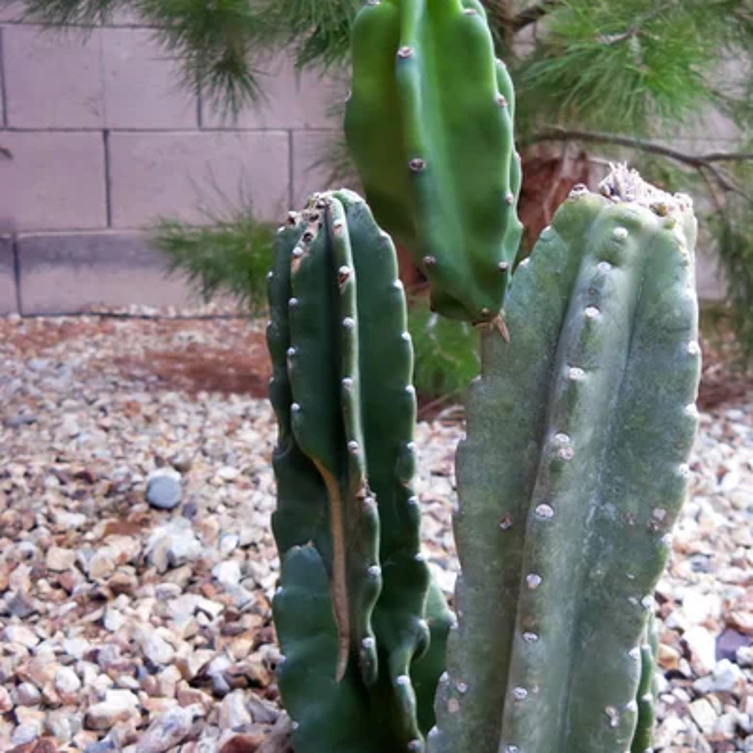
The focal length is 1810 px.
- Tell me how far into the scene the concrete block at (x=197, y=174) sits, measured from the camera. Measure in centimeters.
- about 402.9 centimeters
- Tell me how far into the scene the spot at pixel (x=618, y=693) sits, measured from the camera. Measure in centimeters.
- about 185.7 centimeters
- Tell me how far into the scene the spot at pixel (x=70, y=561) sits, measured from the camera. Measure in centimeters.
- about 260.4 centimeters
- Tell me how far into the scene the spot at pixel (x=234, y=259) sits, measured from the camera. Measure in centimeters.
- about 333.7 centimeters
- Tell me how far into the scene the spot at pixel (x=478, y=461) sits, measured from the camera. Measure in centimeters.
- about 186.5 centimeters
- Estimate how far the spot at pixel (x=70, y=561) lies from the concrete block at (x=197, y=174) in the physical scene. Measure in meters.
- about 1.628 meters
